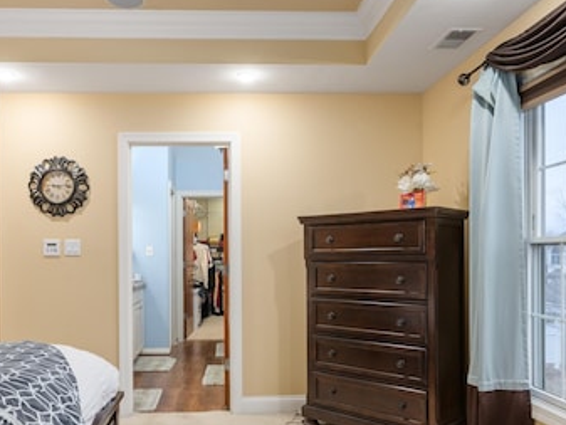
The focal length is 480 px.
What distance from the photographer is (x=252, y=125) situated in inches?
141

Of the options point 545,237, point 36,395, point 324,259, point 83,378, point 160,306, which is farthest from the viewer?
point 160,306

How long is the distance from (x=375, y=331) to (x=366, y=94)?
1783 millimetres

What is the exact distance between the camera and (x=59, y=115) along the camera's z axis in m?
3.41

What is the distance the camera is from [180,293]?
20.3ft

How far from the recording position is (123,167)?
342cm

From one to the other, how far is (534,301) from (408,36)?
5.20 feet

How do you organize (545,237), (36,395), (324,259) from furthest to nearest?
1. (324,259)
2. (545,237)
3. (36,395)

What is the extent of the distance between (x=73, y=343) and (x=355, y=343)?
202 centimetres

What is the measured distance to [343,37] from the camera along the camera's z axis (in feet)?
10.4

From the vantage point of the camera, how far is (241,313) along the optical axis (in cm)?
347

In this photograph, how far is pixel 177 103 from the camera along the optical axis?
11.6ft

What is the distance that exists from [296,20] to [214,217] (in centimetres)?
681

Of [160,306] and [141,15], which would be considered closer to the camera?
[141,15]

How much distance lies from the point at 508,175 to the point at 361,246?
883 millimetres

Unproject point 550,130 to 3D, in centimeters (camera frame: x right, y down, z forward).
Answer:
(133, -40, 259)

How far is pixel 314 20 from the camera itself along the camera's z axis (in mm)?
3116

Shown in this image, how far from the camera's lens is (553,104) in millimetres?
2576

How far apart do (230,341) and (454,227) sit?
5.63 ft

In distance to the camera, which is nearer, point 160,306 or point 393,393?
point 393,393

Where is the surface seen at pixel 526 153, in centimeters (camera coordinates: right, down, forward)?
(126, -30, 268)

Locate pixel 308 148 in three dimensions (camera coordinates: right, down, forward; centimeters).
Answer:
(17, -46, 363)
